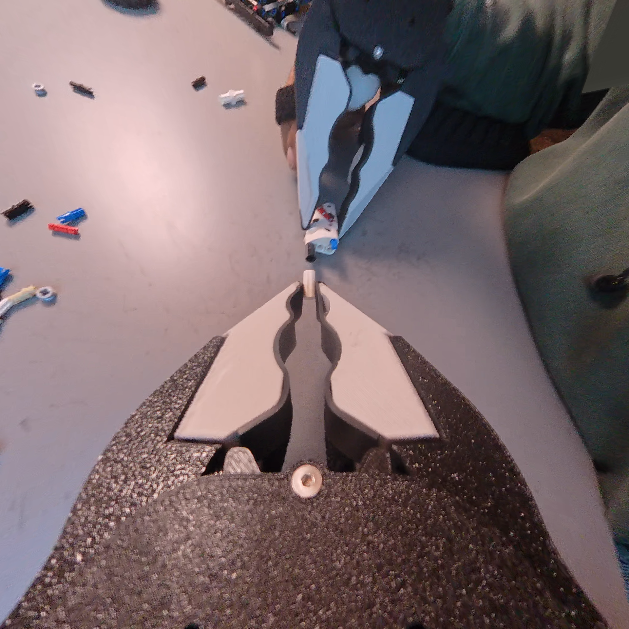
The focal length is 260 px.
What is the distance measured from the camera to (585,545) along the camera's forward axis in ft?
0.553

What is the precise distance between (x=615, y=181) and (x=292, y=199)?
23.9 centimetres

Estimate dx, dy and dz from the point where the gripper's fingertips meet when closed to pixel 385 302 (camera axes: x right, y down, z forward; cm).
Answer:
(5.6, 0.5, 5.5)

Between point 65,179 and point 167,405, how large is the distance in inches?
8.57

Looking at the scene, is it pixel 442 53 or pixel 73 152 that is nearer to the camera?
pixel 442 53

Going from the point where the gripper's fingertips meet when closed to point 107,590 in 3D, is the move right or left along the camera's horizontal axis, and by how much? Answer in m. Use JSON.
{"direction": "left", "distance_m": 0.031}

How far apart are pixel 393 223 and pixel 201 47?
278mm

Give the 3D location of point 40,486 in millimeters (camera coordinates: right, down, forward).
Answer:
(-129, 81, 124)

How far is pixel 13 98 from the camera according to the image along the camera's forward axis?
0.670ft

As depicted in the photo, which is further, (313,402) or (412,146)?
(412,146)

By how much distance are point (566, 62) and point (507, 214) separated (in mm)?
155

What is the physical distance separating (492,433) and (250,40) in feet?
1.424

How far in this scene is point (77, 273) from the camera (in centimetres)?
16.5

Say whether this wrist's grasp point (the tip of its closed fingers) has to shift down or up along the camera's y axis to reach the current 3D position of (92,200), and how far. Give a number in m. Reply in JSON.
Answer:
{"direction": "up", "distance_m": 0.066}

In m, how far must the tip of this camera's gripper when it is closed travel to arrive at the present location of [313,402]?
0.072

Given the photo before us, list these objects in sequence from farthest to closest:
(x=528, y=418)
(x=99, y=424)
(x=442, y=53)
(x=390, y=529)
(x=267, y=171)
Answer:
(x=267, y=171)
(x=528, y=418)
(x=442, y=53)
(x=99, y=424)
(x=390, y=529)

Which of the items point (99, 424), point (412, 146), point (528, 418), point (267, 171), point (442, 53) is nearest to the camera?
point (99, 424)

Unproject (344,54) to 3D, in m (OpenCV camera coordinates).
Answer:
(0.019, -0.166, 0.168)

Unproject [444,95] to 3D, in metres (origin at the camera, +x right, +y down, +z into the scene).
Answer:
(0.143, -0.241, 0.290)

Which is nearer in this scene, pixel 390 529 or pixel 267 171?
pixel 390 529

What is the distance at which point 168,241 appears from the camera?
18.8cm

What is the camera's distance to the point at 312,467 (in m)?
0.056

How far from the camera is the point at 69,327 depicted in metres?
0.153

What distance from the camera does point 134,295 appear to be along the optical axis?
16.8 centimetres

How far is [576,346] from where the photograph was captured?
192 mm

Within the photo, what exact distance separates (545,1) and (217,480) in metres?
0.440

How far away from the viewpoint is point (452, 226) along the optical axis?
0.258m
